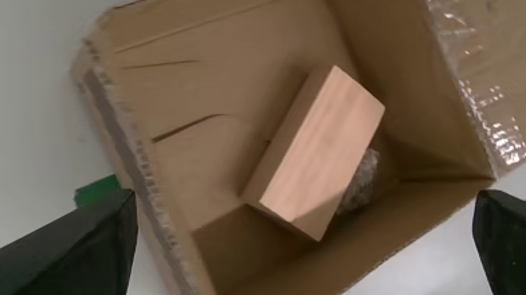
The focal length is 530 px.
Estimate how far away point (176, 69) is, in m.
0.398
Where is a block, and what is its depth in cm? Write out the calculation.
Pixel: (299, 181)
Endpoints: (279, 221), (352, 78)
Span in the image = √((352 − 279)² + (221 − 78)²) = 161 px
Actual span ≈ 12.5 cm
Depth = focal length × actual span / span in the image = 530 × 12.5 / 161 = 41.1 cm
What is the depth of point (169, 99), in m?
0.392
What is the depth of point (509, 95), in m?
0.372
